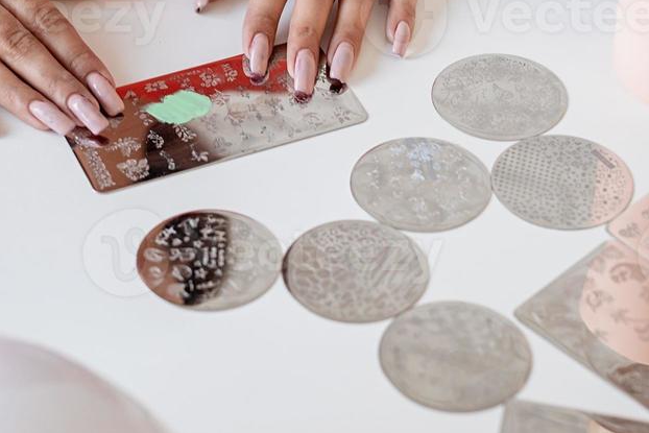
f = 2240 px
**How far does the metal stamping disc seen at [456, 356] extend at its longest?
(a) 27 millimeters
(b) 55 millimeters
(c) 234 millimeters
(d) 114 millimeters**
(b)

**From where this photo was taken, how far away is the metal stamping disc seen at [456, 356]?
(a) 2080 millimeters
(b) 3347 millimeters
(c) 1292 millimeters
(d) 803 millimeters**
(d)

